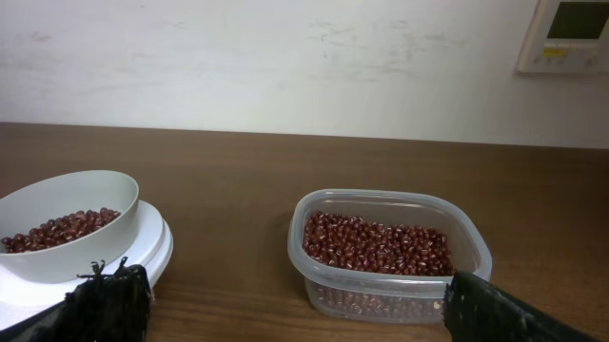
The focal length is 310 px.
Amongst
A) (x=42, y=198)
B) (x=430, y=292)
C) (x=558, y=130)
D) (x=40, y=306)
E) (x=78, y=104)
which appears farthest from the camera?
(x=78, y=104)

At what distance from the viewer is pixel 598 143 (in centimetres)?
59.0

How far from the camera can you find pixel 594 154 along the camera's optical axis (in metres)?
0.574

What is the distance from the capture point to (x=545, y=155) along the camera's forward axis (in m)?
0.571

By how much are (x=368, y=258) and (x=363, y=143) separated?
0.352 m

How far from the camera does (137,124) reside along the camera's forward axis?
0.648 meters

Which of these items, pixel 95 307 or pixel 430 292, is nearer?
pixel 95 307

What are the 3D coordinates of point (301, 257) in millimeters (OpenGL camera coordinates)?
(-1, -67, -237)

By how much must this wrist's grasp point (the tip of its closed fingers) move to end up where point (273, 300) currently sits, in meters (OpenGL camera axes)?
(-0.026, -0.087, -0.193)

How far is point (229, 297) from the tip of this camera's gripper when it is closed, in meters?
0.224

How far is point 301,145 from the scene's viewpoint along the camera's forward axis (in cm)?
58.5

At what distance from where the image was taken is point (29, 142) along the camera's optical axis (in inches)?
22.69

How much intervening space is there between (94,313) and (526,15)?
654 mm

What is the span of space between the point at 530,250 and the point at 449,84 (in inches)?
12.73

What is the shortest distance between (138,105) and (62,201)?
0.364 metres

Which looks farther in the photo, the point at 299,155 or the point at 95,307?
the point at 299,155

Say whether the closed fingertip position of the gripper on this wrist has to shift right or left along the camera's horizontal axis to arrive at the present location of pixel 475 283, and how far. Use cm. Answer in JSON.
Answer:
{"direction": "right", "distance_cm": 4.6}

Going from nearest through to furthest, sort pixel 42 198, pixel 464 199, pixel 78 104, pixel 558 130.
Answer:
pixel 42 198 < pixel 464 199 < pixel 558 130 < pixel 78 104

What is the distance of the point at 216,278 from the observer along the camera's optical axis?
12.16 inches

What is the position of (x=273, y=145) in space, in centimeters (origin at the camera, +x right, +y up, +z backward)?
(-5.3, 4.7, -58.3)

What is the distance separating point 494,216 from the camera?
0.407 metres

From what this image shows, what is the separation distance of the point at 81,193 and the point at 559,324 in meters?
0.384

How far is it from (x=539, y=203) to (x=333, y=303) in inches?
14.28

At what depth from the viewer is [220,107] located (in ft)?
2.016

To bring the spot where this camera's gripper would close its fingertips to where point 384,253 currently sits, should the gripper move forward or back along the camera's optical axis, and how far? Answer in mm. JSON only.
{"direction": "forward", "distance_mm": 193}

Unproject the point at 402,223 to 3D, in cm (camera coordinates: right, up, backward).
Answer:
(10.3, -5.5, -31.8)
